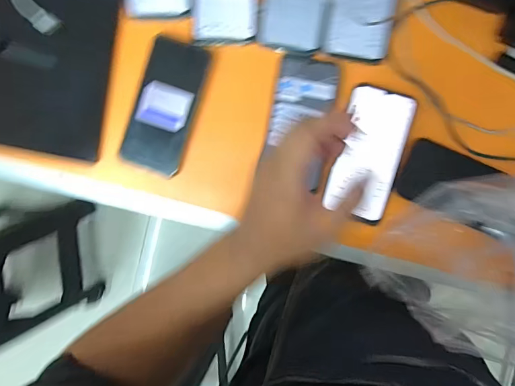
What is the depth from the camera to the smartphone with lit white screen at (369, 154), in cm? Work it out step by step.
Opposite edges: (393, 92), (356, 217)
Actual size across the line of sight ~ 16.4 cm
Apparent size = sqrt((393 - 356)**2 + (217 - 92)**2) = 130 px
Focal length ~ 380 px
Depth = focal length * actual size / apparent size = 380 * 16.4 / 130 = 47.9 cm
